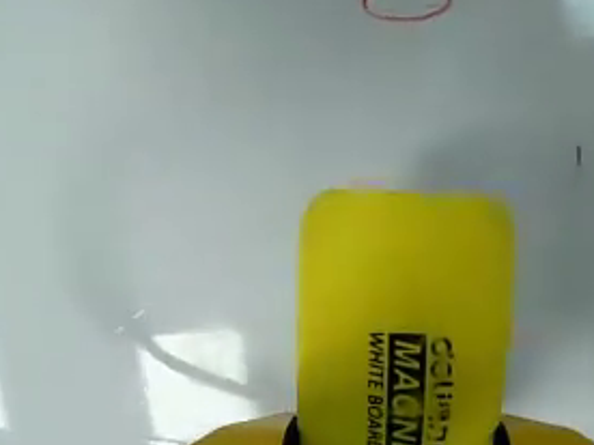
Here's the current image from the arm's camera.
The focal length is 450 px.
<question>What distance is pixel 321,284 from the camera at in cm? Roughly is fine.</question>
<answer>9</answer>
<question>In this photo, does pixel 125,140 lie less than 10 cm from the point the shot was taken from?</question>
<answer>No.</answer>
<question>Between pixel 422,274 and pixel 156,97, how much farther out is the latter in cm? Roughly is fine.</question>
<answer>12</answer>
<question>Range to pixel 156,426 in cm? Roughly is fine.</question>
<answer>20</answer>
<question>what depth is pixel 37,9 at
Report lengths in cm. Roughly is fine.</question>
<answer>24</answer>
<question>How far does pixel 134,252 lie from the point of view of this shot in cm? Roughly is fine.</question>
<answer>20</answer>
